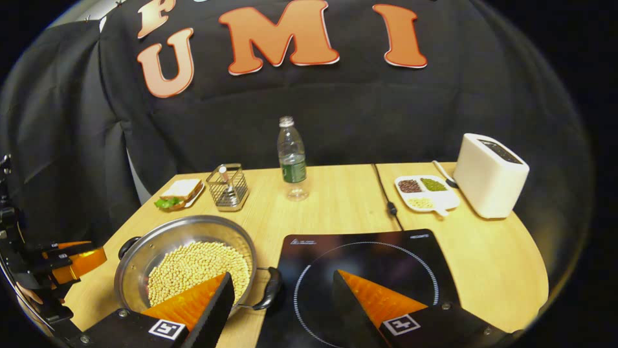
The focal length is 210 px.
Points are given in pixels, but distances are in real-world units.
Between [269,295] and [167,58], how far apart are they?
877 millimetres

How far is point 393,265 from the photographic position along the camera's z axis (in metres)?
0.254

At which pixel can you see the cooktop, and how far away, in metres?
(323,294), 0.254 metres

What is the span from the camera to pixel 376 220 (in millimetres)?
419

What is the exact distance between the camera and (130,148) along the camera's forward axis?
649mm

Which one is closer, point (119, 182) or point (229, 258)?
point (229, 258)

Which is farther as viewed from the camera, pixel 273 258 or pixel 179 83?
pixel 179 83

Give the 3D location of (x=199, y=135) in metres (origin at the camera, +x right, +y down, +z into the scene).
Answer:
(-0.409, -0.172, 0.700)

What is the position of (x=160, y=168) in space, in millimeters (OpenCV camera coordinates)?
(-627, -39, 724)

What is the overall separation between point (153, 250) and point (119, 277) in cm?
10.5

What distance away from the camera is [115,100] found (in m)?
0.536

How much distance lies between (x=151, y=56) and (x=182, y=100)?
0.284 metres

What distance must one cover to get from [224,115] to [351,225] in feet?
1.903

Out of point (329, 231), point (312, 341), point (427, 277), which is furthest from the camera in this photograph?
point (329, 231)

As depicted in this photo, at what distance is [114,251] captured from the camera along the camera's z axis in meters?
0.359

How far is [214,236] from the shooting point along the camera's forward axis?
34.4 cm

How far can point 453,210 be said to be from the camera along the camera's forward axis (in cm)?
39.8

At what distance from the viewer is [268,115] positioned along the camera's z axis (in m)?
0.668
